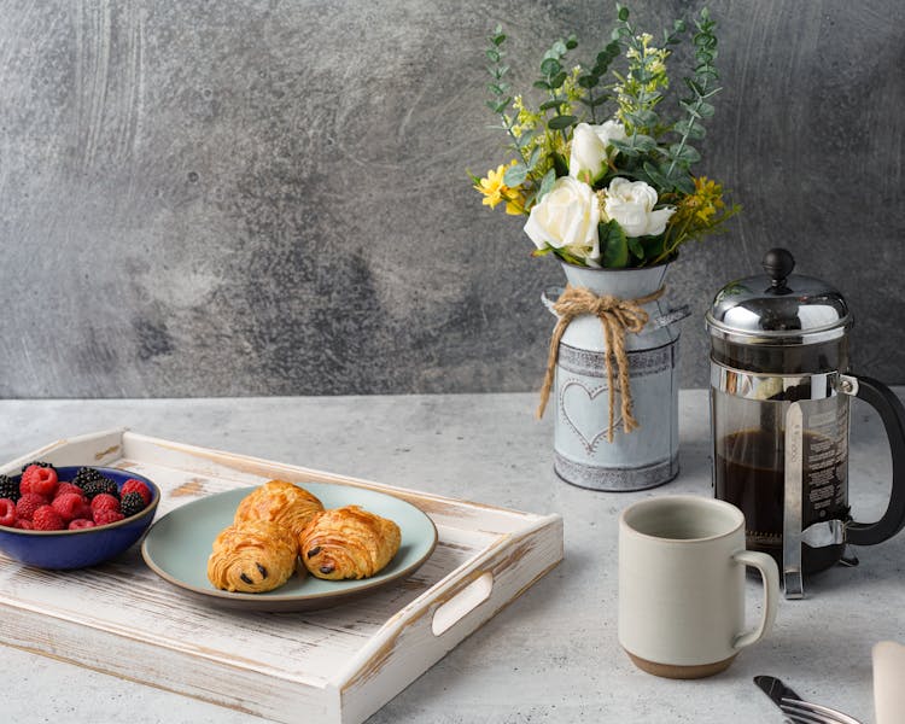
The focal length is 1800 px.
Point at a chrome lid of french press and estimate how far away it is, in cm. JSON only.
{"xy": [778, 307], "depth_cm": 131.8}
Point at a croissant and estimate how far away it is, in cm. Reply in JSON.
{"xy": [348, 543], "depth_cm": 130.3}
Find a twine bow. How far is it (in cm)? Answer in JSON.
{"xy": [612, 336], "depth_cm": 151.6}
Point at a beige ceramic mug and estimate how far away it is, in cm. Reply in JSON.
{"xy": [687, 584], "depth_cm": 120.7}
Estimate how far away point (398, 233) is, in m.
1.789
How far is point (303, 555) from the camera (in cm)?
132.0
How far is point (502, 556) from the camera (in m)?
1.339
